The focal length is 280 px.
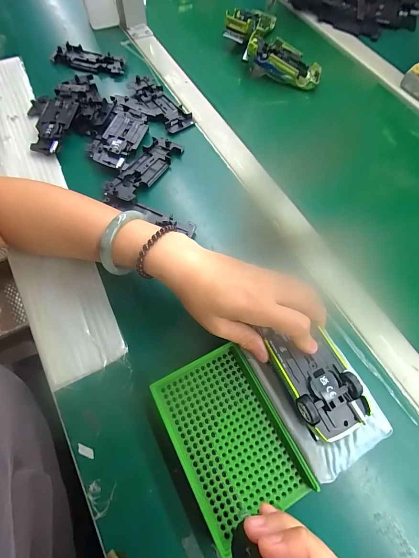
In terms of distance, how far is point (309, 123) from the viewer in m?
0.574

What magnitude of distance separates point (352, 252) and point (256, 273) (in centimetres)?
63.4

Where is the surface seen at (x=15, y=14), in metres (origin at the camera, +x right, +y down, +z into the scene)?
(-0.400, -0.547, 0.569)

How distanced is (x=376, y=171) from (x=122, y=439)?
0.710 metres

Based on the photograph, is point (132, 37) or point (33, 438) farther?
point (132, 37)

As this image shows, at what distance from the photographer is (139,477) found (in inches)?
9.65

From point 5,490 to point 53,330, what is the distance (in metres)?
0.139

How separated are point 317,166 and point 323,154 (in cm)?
3.2

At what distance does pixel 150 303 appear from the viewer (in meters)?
0.309

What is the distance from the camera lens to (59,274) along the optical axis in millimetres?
306

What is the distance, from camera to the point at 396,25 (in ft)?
1.800

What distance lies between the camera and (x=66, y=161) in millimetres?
375

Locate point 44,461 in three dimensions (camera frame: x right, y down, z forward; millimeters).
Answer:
(-157, 174, 262)

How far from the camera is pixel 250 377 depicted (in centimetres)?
26.4

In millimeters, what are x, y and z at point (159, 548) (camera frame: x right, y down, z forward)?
(-40, 218, 223)

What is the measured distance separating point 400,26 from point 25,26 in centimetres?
76.7

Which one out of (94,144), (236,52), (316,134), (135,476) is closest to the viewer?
(135,476)

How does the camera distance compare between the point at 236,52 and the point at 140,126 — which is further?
the point at 236,52

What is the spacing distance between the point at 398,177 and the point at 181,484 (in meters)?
0.681

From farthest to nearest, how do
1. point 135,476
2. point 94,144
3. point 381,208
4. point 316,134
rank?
1. point 381,208
2. point 316,134
3. point 94,144
4. point 135,476

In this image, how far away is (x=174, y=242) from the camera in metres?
0.246

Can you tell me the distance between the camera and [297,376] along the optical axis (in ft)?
0.759

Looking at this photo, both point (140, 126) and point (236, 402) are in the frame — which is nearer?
point (236, 402)
